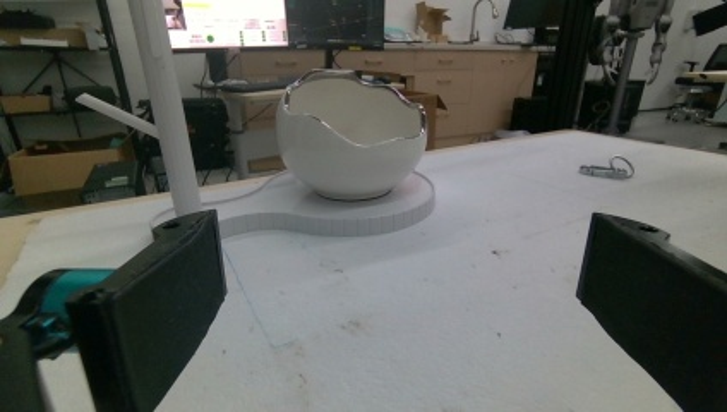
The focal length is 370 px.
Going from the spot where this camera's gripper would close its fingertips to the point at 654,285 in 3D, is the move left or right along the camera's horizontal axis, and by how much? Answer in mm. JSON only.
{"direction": "right", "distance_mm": 46}

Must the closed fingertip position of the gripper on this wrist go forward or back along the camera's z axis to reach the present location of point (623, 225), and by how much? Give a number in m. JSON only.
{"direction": "back", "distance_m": 0.033}

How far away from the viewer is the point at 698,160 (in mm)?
510

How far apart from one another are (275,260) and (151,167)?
1.589 meters

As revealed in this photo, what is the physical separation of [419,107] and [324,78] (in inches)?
3.61

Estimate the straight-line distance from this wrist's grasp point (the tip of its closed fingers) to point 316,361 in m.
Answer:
0.097

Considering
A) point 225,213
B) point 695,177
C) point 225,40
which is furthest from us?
point 225,40

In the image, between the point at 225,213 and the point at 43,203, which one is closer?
the point at 225,213

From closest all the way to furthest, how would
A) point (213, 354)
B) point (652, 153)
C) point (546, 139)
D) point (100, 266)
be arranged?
point (213, 354), point (100, 266), point (652, 153), point (546, 139)

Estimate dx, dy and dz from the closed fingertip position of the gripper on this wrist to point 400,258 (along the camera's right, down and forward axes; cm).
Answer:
(1.7, 3.0, 15.3)

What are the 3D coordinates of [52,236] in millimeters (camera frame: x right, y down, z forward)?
(-249, 24, 295)

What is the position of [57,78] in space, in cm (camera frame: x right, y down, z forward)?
(-201.0, -84.0, 242.2)

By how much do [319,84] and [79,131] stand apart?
2.871 m

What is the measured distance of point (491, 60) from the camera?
123.83 inches

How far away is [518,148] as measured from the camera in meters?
0.574

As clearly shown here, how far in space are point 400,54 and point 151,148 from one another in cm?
186.8

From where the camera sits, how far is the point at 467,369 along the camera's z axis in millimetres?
172

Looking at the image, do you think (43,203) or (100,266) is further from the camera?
(43,203)

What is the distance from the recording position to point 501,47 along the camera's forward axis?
124.08 inches

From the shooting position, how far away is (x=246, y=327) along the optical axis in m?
0.199

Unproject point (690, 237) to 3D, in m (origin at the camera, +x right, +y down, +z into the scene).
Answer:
(0.261, 0.025, 0.295)

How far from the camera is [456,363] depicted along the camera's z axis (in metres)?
0.176

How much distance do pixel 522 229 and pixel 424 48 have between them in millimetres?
2767

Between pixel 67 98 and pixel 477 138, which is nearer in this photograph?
pixel 67 98

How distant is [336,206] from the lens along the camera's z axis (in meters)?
0.319

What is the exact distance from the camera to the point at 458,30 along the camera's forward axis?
124.08 inches

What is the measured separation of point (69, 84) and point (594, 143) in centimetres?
307.3
